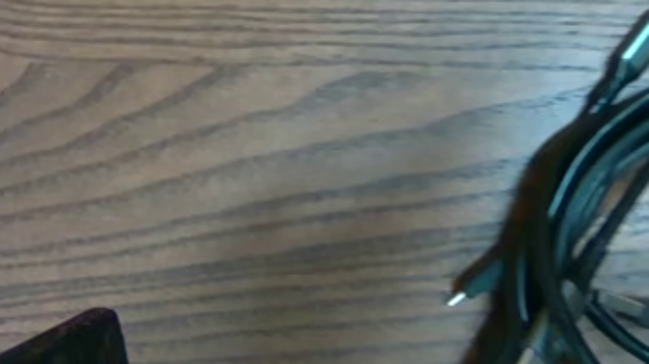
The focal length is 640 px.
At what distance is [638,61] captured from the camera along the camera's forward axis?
18.1cm

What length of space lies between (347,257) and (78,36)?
120mm

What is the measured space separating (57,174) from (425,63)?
129 mm

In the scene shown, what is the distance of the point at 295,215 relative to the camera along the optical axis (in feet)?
0.696

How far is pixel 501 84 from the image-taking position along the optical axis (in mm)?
197

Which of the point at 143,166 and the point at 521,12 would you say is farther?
the point at 143,166

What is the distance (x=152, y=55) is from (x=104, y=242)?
6.4cm

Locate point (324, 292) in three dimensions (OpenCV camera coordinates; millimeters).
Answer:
(1, 35, 209)

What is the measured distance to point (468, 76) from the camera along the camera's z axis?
0.199 m

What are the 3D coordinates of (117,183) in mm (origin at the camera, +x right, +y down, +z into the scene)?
(-67, 0, 227)

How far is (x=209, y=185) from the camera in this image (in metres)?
0.219

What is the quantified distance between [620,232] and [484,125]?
0.054 m

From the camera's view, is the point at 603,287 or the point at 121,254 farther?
the point at 121,254

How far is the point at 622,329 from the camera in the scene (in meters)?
0.183

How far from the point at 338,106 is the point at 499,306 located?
0.082 metres

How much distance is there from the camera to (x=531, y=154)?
7.65 inches

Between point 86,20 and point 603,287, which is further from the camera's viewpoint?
point 86,20

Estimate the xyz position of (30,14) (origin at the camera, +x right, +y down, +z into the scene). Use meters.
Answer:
(-0.100, -0.059, 0.236)

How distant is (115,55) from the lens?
8.98 inches

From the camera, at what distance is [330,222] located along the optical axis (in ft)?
0.686

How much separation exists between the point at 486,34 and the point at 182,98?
10.3 centimetres
